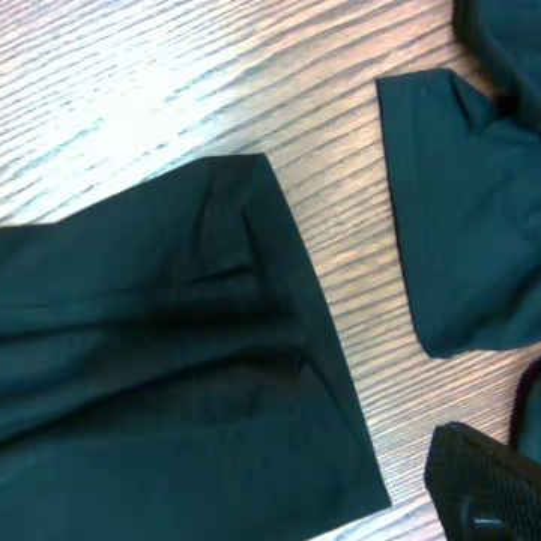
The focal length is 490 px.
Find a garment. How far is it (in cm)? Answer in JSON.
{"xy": [537, 175], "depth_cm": 26.5}
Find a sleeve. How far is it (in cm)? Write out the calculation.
Pixel: (490, 182)
Edges: (480, 93), (515, 346)
Size in the image = sqrt((515 - 480)**2 + (346 - 93)**2) = 255 px
Real size ~ 14.0 cm
Depth = focal length * real size / size in the image = 490 * 14.0 / 255 = 26.9 cm
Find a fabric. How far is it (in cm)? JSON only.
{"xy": [116, 332], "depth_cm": 27.2}
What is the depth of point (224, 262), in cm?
26.8
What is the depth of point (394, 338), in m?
0.281
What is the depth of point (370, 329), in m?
0.280
